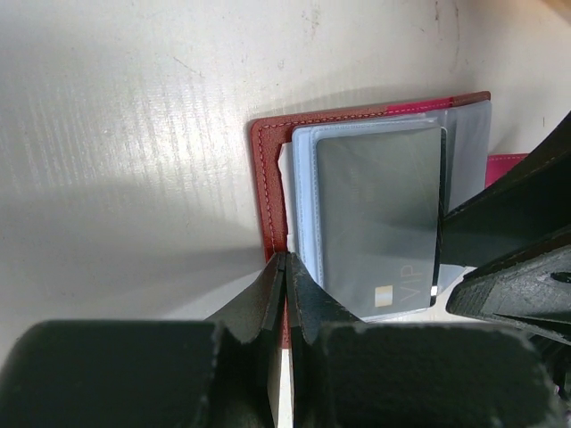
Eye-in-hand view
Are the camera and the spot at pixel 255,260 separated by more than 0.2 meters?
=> nope
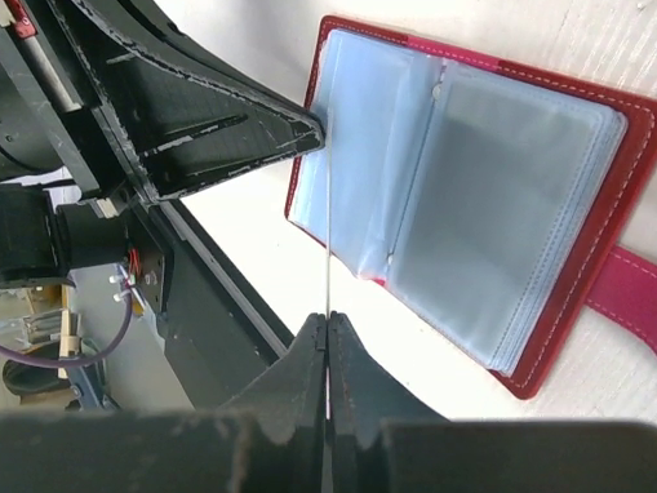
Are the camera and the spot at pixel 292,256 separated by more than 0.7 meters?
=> nope
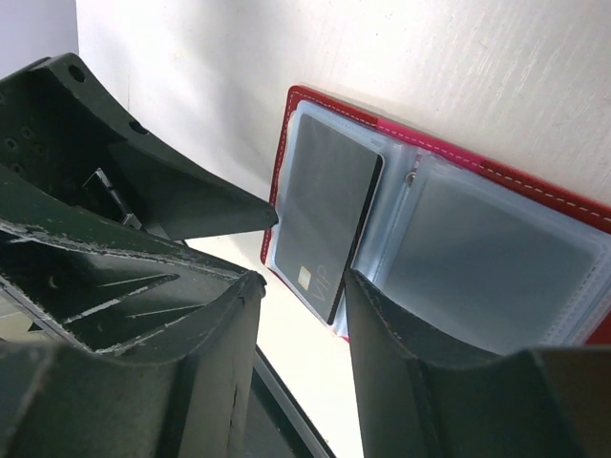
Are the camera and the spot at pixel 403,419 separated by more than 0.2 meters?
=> nope
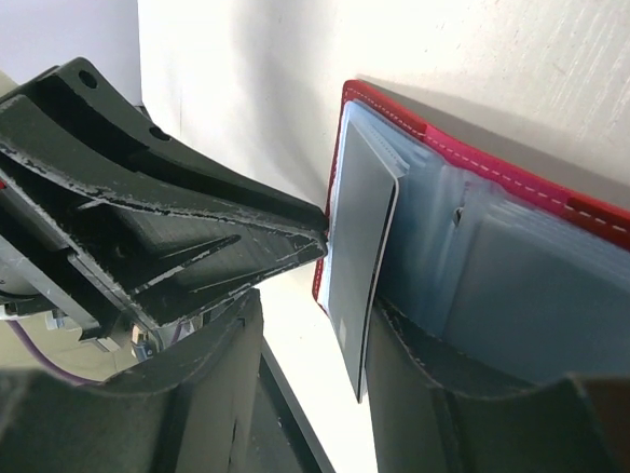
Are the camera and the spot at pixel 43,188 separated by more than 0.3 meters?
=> nope
